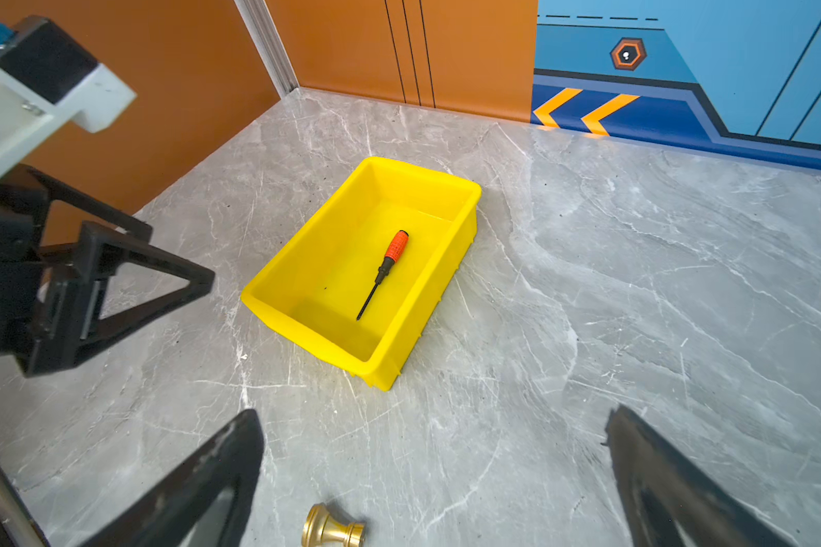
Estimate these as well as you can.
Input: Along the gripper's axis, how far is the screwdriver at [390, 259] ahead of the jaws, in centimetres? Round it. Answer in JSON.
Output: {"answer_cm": 32}
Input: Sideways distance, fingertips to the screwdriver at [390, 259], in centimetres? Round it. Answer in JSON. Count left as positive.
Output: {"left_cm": 5}
